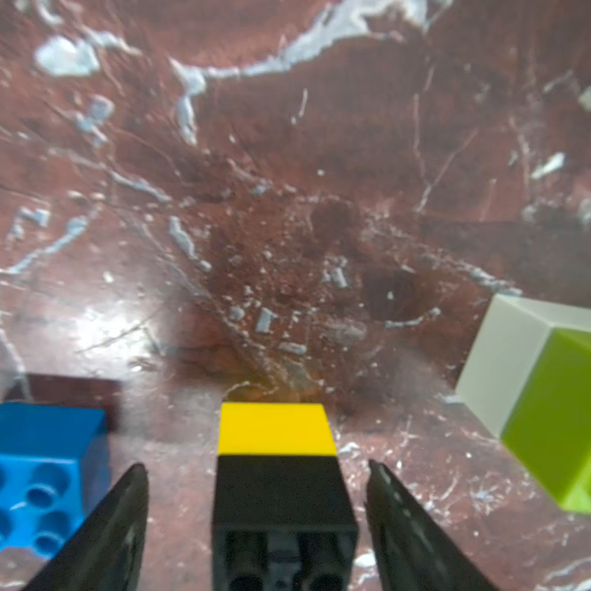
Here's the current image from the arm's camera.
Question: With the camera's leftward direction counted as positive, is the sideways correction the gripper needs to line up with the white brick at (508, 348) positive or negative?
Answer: negative

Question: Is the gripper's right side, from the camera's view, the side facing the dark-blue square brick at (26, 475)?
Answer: no

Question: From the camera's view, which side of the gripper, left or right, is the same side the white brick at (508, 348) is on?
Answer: right

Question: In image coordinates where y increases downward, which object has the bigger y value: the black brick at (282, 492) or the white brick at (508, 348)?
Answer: the black brick

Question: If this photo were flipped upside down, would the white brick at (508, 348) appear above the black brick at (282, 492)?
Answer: no

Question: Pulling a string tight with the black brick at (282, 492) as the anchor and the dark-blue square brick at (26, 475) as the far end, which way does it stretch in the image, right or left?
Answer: left

